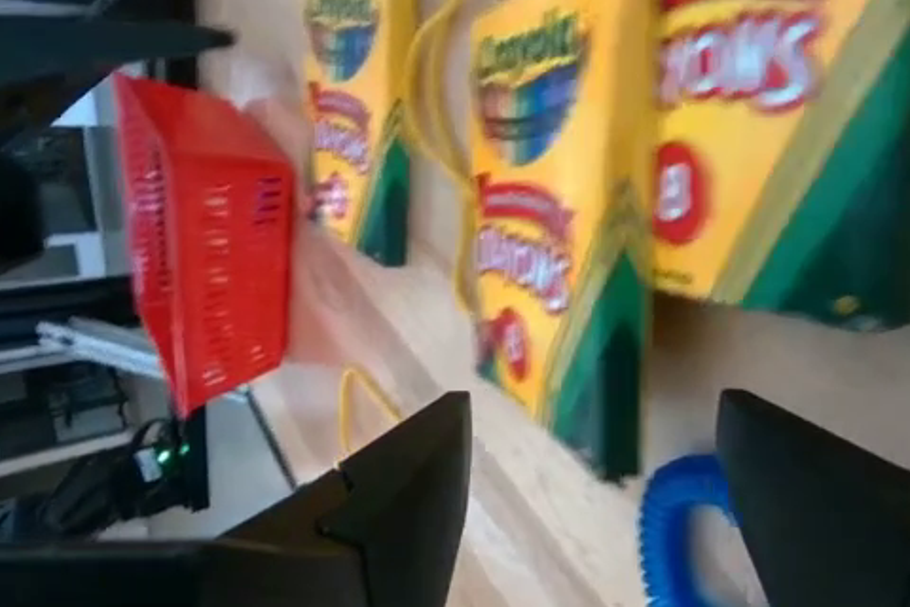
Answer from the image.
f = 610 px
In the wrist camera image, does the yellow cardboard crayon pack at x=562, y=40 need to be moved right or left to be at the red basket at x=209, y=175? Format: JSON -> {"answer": "left"}
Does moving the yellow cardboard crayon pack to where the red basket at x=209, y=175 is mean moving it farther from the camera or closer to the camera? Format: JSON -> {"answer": "farther"}
